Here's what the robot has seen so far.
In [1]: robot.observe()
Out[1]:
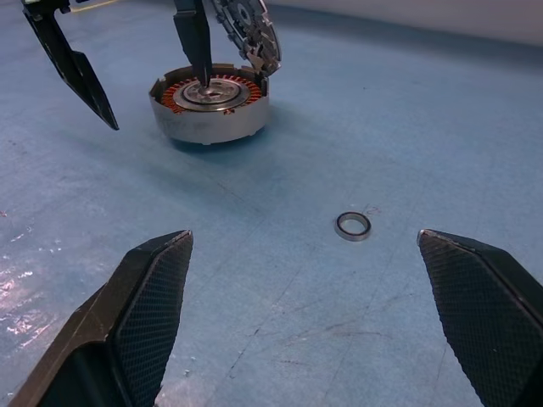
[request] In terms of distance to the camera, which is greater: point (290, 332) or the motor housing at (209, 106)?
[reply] The motor housing at (209, 106).
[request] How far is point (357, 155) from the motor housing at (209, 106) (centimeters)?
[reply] 12.4 cm.
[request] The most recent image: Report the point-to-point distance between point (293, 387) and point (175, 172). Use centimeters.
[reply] 17.1 cm.
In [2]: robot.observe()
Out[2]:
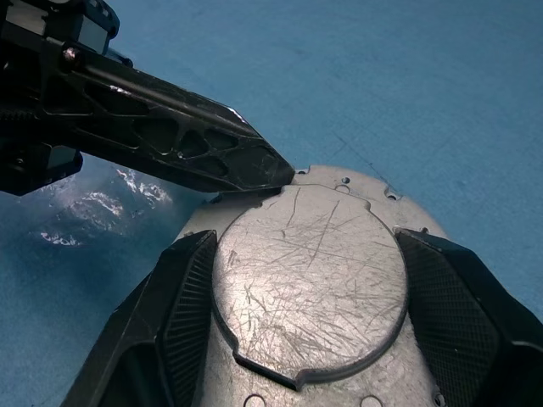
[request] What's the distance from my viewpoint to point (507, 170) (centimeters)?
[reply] 18.7 cm.
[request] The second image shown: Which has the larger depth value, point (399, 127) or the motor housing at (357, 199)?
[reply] Point (399, 127).
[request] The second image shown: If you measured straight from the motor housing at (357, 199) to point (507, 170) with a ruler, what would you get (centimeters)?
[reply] 13.2 cm.
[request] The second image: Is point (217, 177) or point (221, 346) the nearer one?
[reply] Point (221, 346).
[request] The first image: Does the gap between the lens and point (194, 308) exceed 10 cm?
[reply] Yes.
